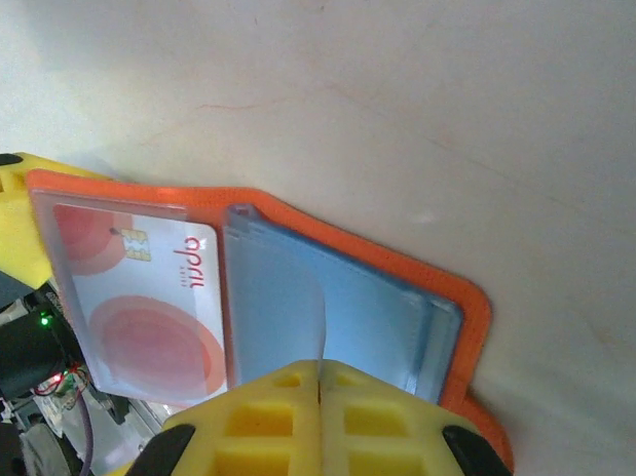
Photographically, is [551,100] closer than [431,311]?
Yes

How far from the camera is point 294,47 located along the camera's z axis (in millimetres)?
92

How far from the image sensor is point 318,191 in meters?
0.104

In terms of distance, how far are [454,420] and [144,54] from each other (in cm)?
13.7

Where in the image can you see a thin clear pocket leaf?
(285, 298)

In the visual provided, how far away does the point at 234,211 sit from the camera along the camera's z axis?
11.6cm

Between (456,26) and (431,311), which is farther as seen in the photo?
(431,311)

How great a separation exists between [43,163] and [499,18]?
0.160m

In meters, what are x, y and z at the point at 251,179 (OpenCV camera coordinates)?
(-0.020, -0.018, 0.120)

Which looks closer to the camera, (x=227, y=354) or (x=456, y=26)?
(x=456, y=26)

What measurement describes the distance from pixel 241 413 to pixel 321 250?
4.6cm

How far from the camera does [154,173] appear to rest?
0.515 ft

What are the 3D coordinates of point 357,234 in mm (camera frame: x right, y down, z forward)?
(10, -1, 101)

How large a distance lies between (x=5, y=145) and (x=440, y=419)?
1.161 ft

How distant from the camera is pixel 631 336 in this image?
69 mm

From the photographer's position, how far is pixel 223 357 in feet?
0.468

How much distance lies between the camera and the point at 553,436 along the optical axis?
0.086 meters

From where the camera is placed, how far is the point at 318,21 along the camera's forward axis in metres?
0.085
